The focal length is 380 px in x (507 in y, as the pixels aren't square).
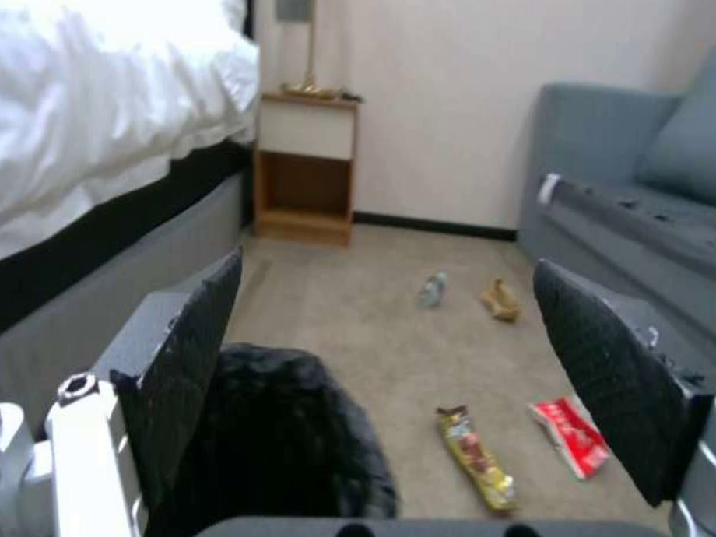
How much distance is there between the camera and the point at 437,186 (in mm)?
1858

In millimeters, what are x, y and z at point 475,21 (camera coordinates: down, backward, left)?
(-825, -1688, -526)

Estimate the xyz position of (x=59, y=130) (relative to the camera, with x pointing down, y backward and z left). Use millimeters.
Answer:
(-148, -540, 426)

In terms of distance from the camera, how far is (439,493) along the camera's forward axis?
656 mm

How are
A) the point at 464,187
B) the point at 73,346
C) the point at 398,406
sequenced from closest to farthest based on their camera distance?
the point at 73,346 < the point at 398,406 < the point at 464,187

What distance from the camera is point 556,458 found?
74.5cm

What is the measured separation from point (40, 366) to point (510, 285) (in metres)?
1.381

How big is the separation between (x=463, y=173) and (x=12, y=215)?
168.4cm

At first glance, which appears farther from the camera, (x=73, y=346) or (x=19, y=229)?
(x=73, y=346)

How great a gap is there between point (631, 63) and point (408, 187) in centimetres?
107.5

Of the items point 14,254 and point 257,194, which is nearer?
point 14,254

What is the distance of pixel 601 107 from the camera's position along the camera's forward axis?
160.7 centimetres

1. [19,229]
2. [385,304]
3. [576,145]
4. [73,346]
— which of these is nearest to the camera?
[19,229]

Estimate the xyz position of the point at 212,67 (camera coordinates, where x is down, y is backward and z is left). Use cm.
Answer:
(-43.4, -109.3, 41.7)

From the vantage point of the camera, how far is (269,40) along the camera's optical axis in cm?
172.4

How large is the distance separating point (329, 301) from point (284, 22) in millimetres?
1071

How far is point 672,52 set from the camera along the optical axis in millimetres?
1683

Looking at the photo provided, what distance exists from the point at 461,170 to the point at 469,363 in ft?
3.372

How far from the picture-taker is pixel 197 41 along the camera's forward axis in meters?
1.043

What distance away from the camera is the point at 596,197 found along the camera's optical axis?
119.9cm

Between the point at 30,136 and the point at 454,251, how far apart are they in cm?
147.7

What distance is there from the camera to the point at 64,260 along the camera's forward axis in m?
0.620

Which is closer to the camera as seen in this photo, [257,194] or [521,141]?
[257,194]
